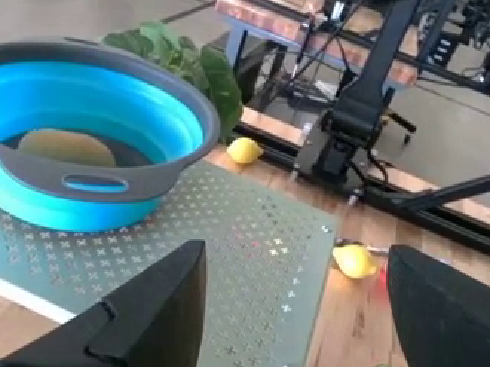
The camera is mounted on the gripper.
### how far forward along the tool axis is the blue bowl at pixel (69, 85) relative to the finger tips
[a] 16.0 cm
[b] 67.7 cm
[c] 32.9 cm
c

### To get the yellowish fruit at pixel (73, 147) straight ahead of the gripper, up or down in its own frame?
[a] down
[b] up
a

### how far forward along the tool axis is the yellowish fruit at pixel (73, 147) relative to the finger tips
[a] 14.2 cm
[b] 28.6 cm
b

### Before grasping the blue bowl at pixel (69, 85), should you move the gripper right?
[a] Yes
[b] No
b

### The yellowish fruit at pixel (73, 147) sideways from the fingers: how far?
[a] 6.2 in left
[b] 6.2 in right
a

